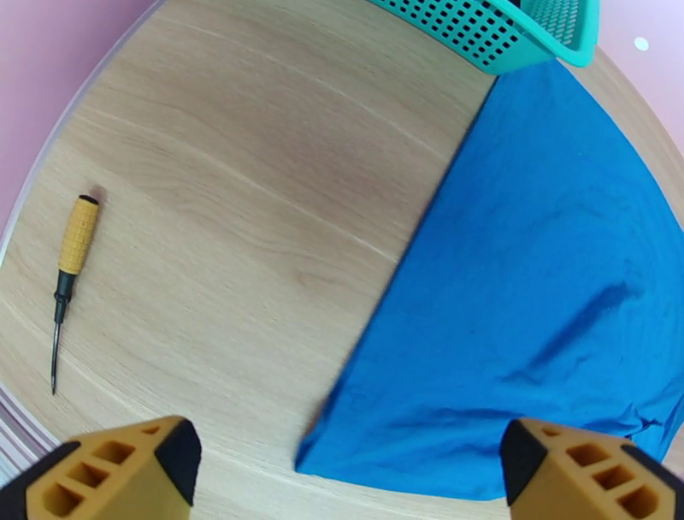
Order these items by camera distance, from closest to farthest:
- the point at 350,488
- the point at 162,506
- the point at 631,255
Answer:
the point at 162,506, the point at 350,488, the point at 631,255

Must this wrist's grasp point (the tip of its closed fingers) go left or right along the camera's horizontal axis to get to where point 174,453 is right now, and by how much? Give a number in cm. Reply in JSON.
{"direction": "left", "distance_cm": 4.8}

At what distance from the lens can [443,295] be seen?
0.254 metres

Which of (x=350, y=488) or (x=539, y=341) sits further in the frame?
(x=539, y=341)

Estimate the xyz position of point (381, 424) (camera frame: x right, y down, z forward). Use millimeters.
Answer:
(25, 113, 242)

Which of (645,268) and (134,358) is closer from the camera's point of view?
(134,358)

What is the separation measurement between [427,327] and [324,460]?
0.403 ft

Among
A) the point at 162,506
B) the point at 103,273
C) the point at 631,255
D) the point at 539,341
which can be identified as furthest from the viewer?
the point at 631,255

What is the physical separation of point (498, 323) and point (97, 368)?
0.310 meters

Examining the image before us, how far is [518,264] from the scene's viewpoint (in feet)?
0.878

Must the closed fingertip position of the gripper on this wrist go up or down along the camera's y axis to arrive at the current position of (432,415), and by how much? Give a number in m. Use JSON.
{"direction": "down", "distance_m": 0.062}

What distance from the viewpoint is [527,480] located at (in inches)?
2.82

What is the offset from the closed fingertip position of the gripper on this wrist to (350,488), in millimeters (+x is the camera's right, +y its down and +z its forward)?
(1, 120, 146)

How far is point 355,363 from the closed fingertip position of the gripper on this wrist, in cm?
15.1

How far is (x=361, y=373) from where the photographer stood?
0.241 m

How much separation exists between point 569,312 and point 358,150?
232mm

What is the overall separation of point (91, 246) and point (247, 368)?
147mm

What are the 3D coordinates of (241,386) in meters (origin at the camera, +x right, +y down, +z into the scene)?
(-0.071, 0.080, 0.227)

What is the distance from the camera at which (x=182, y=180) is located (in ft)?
0.741

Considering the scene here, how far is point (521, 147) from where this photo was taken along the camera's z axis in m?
0.274

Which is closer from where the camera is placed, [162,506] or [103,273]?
[162,506]

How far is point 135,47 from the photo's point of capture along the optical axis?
0.219 meters

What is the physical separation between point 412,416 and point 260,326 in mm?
128

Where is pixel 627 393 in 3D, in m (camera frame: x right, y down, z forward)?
(0.328, 0.147, 0.293)

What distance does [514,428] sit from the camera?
0.085 m

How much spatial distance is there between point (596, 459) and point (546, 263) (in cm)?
24.3

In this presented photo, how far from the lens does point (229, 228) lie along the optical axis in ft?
0.756
